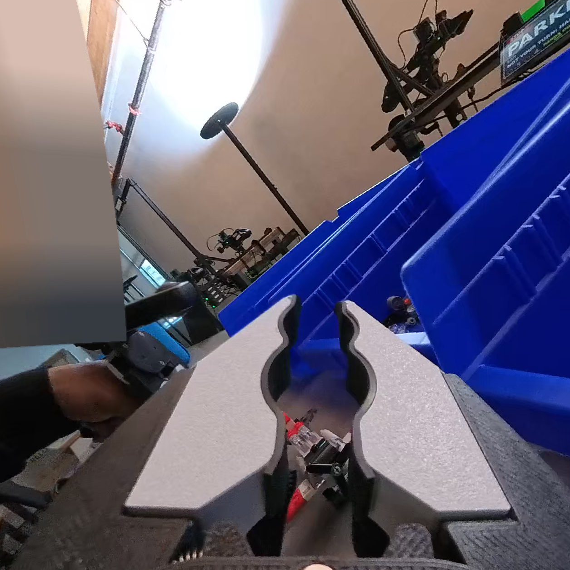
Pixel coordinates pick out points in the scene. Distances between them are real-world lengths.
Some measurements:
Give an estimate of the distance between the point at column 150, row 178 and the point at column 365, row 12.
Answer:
126.2 in
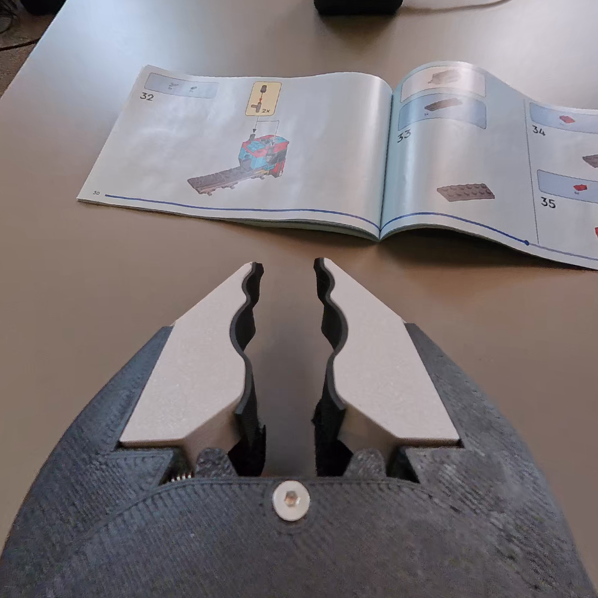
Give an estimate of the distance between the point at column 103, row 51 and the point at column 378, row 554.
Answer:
14.3 in
